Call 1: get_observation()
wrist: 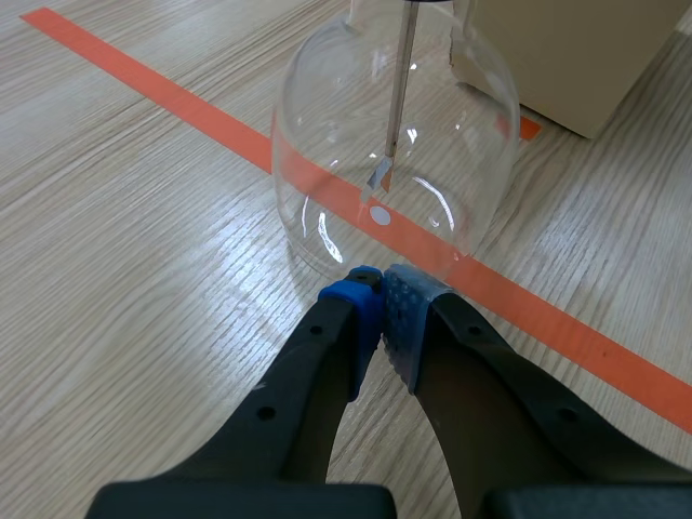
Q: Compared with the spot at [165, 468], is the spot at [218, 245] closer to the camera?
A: no
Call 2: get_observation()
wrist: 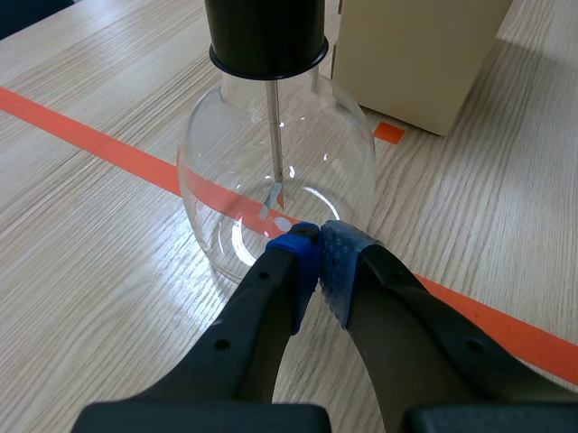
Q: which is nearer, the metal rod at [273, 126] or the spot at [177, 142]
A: the metal rod at [273, 126]
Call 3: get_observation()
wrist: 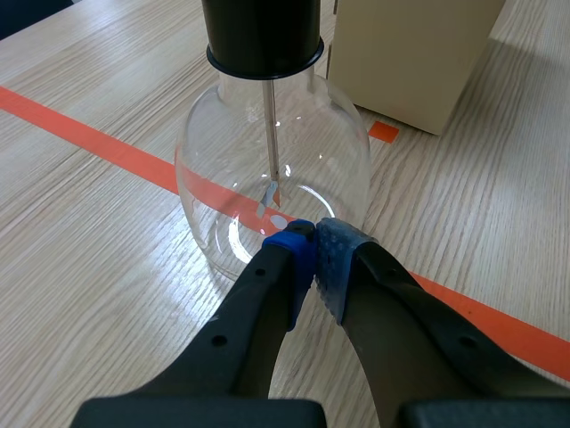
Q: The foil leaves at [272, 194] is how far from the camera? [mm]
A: 140 mm
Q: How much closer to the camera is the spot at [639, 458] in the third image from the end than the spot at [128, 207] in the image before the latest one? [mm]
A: 160 mm
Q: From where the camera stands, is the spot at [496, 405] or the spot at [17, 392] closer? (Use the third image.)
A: the spot at [496, 405]
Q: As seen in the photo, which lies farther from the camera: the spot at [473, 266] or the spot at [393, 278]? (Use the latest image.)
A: the spot at [473, 266]
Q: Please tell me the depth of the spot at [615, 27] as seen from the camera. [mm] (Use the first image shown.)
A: 206 mm
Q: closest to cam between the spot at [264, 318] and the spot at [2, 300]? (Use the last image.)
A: the spot at [264, 318]
